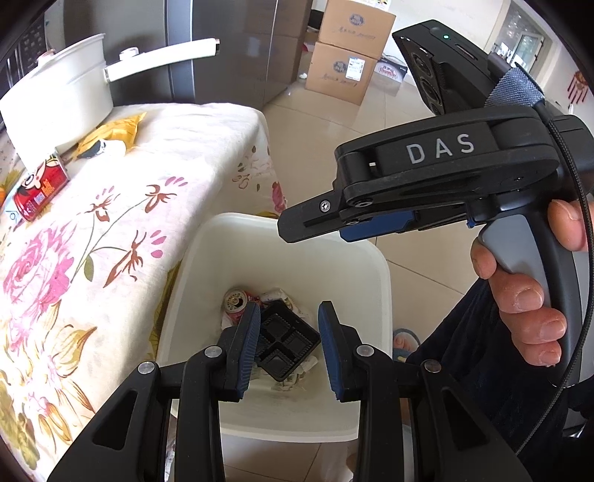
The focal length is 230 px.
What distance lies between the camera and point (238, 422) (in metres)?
0.160

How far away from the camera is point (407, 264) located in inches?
23.52

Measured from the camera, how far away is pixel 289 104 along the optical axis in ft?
2.972

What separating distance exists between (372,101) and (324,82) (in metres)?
0.382

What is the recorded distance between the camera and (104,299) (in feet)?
0.419

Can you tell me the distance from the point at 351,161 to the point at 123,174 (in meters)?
0.245

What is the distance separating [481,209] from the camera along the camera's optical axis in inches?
3.08

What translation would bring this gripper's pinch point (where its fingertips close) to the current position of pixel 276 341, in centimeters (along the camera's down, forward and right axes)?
(12.0, 23.5, -2.4)

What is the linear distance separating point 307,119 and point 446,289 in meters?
0.837

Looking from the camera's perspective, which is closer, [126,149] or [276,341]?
[126,149]

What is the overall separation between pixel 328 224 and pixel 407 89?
239.1 centimetres

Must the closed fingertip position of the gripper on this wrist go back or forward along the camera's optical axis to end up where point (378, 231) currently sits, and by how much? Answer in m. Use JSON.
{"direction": "forward", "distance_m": 0.023}

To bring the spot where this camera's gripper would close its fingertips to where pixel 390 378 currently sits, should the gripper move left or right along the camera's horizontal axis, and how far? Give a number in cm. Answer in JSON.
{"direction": "right", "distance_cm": 3.2}

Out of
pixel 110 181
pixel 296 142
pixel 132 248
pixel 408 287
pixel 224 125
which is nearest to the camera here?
pixel 132 248

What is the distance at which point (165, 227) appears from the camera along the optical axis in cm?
16.6

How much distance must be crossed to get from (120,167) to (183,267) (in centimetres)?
14.9

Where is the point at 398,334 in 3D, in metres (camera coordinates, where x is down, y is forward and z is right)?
(0.203, 0.478, 0.261)

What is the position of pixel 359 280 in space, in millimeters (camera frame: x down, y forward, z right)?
(38, 281, 88)

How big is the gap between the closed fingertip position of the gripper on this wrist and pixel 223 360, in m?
0.062

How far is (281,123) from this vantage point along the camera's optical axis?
80.4cm

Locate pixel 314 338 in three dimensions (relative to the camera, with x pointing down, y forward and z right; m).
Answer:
(0.152, 0.373, 0.042)

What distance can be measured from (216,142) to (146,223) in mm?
124

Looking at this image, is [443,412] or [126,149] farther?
[126,149]

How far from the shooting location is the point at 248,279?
38.1cm

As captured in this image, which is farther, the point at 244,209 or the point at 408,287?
the point at 408,287

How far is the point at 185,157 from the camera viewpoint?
0.697 feet

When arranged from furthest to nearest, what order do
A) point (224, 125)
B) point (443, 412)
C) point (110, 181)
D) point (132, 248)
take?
point (224, 125), point (110, 181), point (132, 248), point (443, 412)
